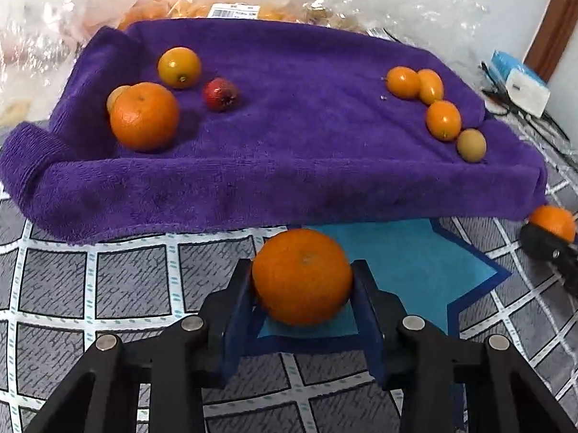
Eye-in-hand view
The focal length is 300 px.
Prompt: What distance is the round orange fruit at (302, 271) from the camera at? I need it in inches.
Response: 3.9 in

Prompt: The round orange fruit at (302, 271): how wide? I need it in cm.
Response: 3.5 cm

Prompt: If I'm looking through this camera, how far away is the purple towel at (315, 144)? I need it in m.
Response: 0.185 m

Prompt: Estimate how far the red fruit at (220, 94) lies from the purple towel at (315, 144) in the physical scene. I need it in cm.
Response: 7.0 cm

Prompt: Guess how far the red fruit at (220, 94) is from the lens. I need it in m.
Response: 0.178 m

